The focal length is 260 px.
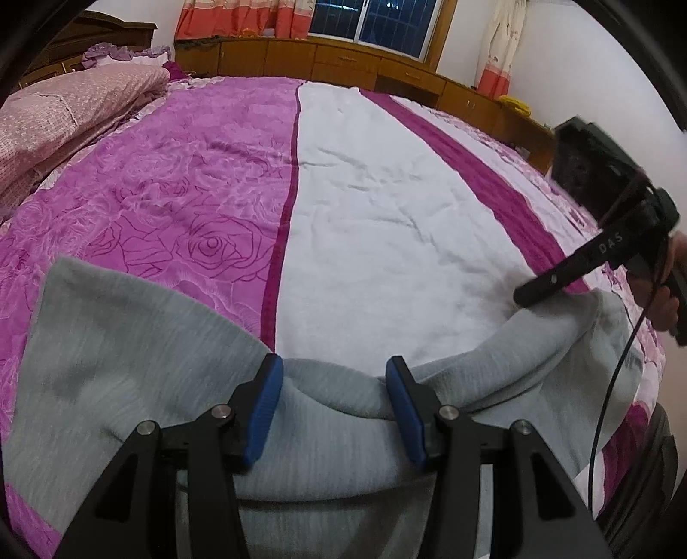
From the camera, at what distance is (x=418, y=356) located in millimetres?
145

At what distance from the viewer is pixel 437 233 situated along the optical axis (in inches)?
9.55

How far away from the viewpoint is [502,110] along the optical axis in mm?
1426

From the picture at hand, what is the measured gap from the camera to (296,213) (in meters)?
0.220

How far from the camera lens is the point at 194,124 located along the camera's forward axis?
349 mm

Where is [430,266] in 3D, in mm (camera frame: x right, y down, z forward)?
(81, -22, 206)

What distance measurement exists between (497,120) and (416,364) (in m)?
2.405

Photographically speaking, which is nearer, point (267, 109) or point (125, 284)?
point (125, 284)

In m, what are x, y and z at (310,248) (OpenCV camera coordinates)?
(-0.016, -0.032, 0.189)

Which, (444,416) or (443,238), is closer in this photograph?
(444,416)

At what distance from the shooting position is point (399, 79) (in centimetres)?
157.6

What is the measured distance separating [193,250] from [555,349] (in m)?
0.258

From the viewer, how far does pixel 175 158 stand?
0.261 m

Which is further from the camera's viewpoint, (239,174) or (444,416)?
(239,174)

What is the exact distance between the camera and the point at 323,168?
0.973 ft

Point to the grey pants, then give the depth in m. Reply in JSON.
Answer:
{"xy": [142, 366], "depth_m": 0.108}

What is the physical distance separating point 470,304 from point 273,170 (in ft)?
0.815
